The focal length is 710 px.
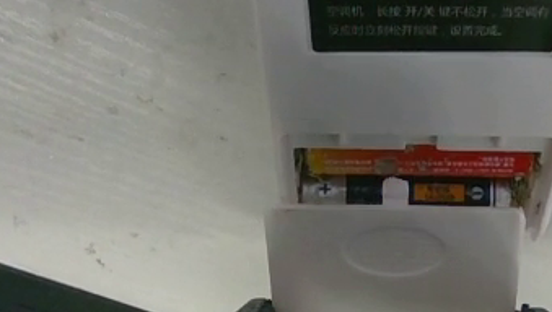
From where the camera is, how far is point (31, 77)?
0.472 ft

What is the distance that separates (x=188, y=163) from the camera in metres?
0.154

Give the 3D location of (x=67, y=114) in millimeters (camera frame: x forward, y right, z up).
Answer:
(149, -39, 8)

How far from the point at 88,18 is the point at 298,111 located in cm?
4.2

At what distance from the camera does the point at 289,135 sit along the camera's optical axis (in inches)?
4.86

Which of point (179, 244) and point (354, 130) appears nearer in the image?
point (354, 130)

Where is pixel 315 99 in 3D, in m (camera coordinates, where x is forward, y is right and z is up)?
(0.116, 0.007, 0.009)

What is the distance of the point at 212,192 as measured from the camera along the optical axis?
160 millimetres

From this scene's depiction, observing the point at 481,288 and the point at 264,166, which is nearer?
the point at 481,288

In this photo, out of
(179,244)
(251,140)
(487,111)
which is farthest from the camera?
(179,244)

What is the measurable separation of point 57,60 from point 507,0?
8.3cm

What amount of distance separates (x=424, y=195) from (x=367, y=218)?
0.038ft

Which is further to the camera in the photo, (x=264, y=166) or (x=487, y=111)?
(x=264, y=166)

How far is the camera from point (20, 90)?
146 mm

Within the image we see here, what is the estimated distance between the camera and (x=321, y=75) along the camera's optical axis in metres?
0.113

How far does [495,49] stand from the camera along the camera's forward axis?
10.5cm

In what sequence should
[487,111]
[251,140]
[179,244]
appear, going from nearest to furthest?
[487,111]
[251,140]
[179,244]

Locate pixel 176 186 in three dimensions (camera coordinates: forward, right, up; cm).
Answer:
(16.0, -2.1, -0.7)

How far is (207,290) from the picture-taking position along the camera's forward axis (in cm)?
18.5

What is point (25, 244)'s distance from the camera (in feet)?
0.586

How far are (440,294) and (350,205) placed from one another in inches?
1.02

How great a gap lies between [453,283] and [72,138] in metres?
0.082
